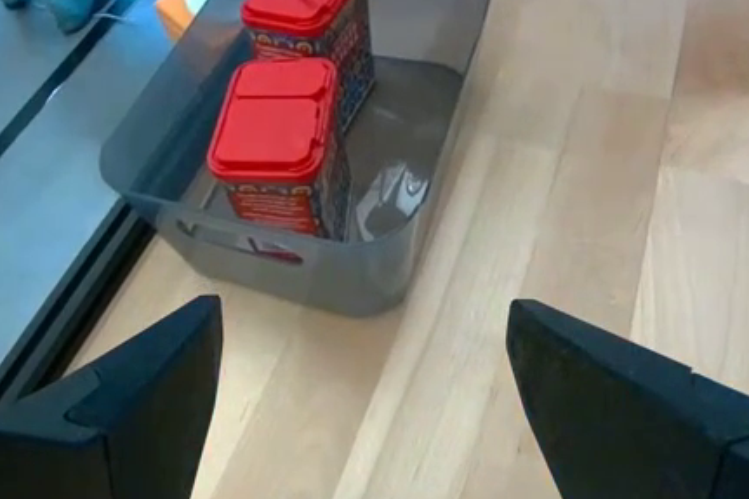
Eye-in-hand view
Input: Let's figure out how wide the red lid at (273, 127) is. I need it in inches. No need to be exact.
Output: 2 inches
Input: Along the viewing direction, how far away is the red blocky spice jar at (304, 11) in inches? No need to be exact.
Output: 11 inches
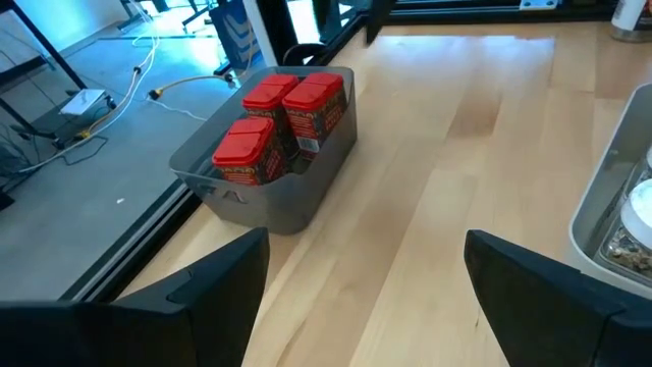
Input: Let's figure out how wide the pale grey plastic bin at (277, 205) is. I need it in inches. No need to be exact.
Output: 8 inches
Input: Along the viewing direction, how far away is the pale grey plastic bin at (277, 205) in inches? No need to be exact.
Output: 12 inches
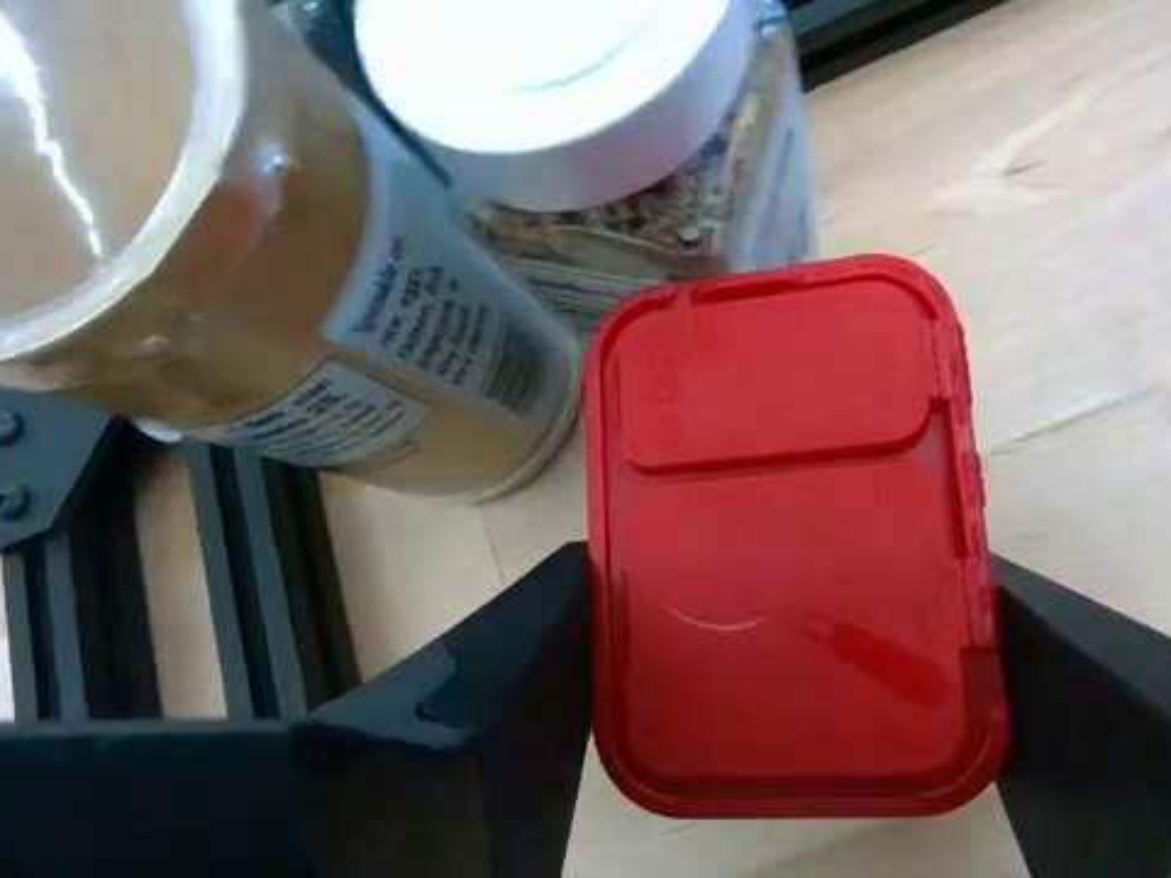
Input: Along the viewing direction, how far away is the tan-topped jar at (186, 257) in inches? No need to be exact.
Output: 3 inches
